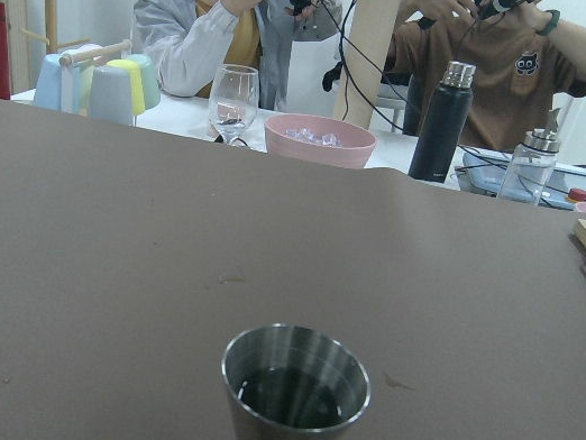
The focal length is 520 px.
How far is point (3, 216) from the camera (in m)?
0.476
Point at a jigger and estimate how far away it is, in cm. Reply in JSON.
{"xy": [298, 388], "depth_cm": 18.3}
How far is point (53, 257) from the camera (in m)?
0.423
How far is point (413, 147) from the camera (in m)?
1.241
